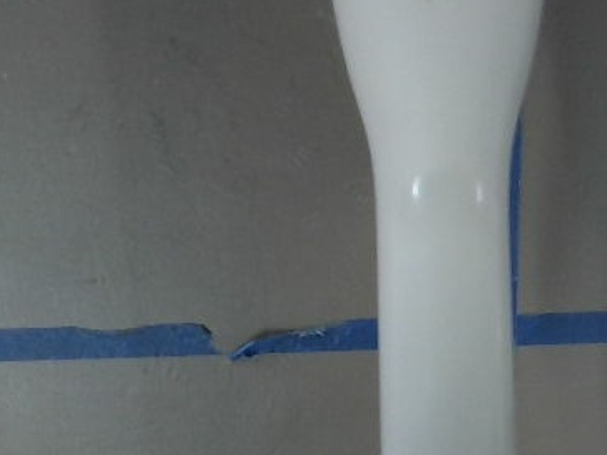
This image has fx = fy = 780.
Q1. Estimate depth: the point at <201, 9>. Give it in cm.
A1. About 20.6cm

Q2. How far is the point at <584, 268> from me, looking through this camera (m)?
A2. About 0.213m

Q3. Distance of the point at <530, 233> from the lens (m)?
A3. About 0.212m

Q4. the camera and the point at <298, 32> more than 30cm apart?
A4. No

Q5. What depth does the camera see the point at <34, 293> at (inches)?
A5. About 8.9in

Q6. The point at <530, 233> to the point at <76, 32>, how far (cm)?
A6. About 13.2cm

